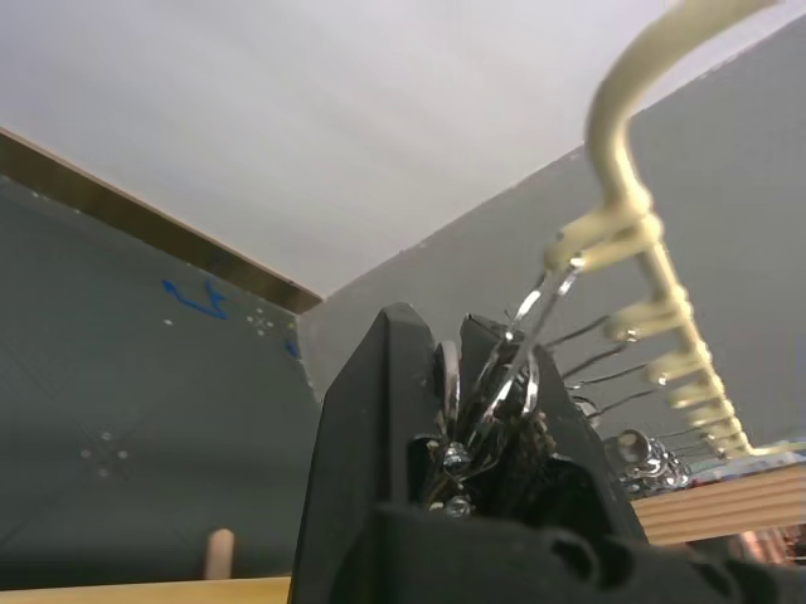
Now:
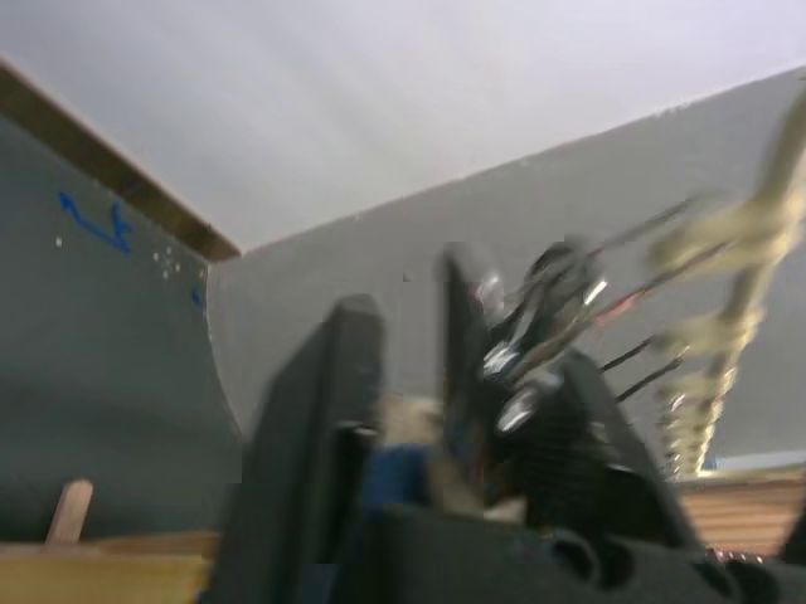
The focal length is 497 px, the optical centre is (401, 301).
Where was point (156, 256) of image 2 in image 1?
[250, 318]
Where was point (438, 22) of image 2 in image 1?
[458, 50]
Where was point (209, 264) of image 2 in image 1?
[297, 316]
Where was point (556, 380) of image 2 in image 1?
moved
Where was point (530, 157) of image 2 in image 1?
[578, 151]
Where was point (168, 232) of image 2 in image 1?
[255, 294]
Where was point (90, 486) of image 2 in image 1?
[230, 533]
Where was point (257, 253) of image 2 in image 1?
[337, 296]
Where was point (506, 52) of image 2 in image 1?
[530, 59]
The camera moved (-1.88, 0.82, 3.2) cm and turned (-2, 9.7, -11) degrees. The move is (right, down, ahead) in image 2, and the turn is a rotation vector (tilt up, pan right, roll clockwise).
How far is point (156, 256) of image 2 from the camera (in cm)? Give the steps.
In image 1: (250, 318)
Lens distortion: small
Corrected for the turn = (250, 318) rotated by (2, -9.7, 11) degrees = (154, 262)
Parallax in y = 262 − 256 = 6 px, too small to triangulate
Depth ≈ 96.0 cm
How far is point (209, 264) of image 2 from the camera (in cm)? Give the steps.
In image 1: (297, 316)
Lens distortion: small
Corrected for the turn = (297, 316) rotated by (2, -9.7, 11) degrees = (206, 270)
Parallax in y = 270 − 264 = 6 px, too small to triangulate
Depth ≈ 106.4 cm
